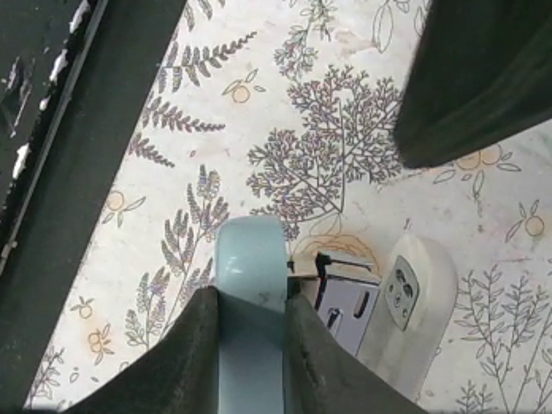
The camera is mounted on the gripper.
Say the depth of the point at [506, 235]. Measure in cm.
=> 27.2 cm.
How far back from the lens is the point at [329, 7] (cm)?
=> 27.6 cm.
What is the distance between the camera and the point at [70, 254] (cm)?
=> 28.1 cm.
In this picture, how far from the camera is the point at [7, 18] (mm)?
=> 280 mm.
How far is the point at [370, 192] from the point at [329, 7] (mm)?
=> 83 mm.
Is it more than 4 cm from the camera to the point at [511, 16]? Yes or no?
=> Yes.
